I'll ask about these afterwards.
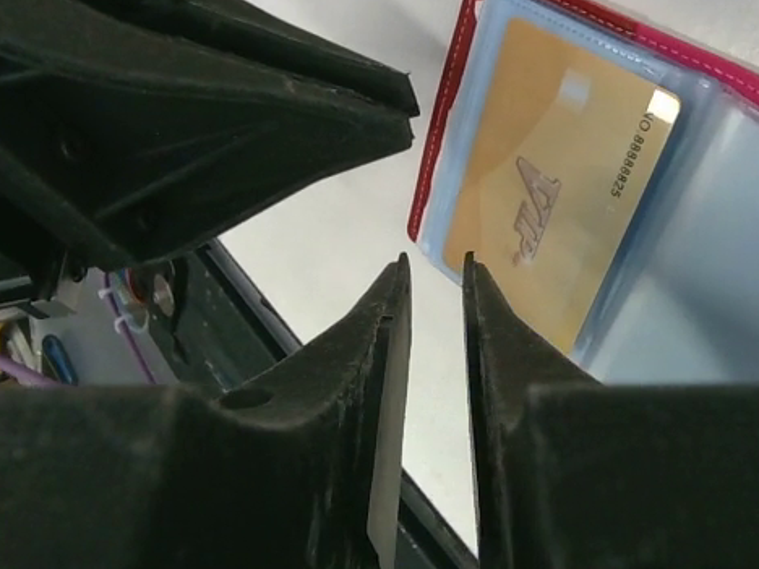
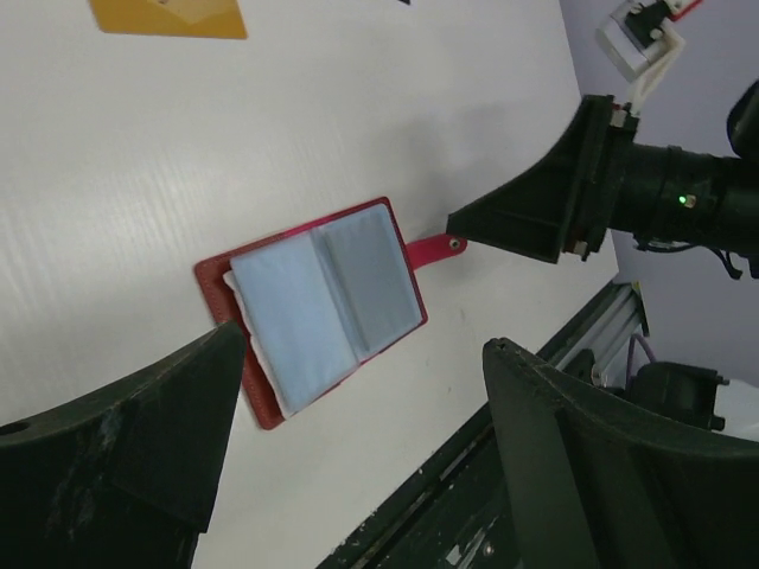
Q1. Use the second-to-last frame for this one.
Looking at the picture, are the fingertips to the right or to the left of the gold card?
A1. left

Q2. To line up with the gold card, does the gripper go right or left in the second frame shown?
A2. left

